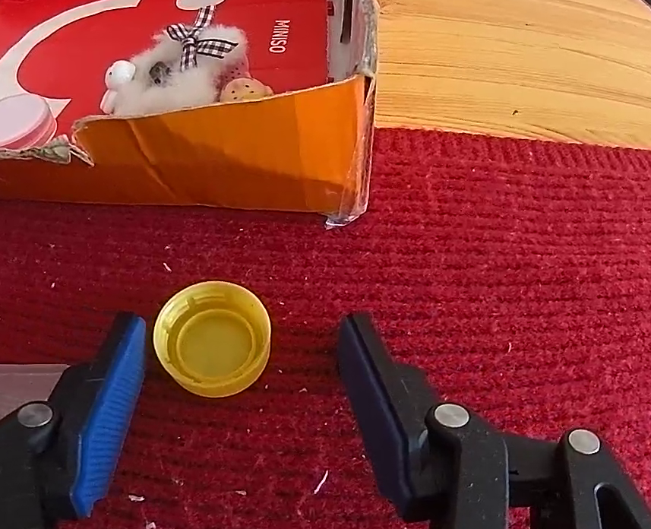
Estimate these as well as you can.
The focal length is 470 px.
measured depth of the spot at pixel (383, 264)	14 centimeters.
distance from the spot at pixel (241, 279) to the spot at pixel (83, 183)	6 centimeters.
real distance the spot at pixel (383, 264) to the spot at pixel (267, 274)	4 centimeters.
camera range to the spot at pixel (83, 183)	13 centimeters.
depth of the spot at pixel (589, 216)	16 centimeters.
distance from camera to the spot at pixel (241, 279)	14 centimeters.
